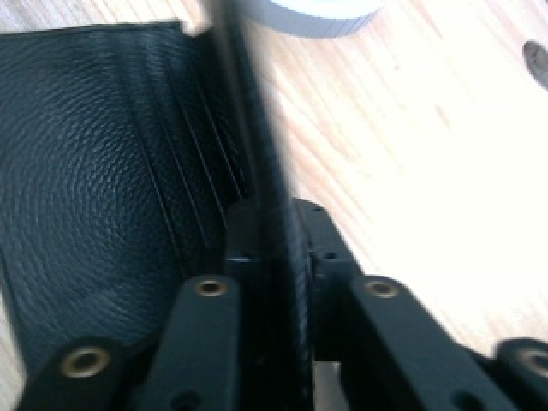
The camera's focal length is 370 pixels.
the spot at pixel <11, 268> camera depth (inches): 4.3
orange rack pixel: No orange rack in view
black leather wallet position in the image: <95, 172>
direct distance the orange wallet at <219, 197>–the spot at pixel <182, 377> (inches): No orange wallet visible
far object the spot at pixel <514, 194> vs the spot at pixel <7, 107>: spot at pixel <514, 194>
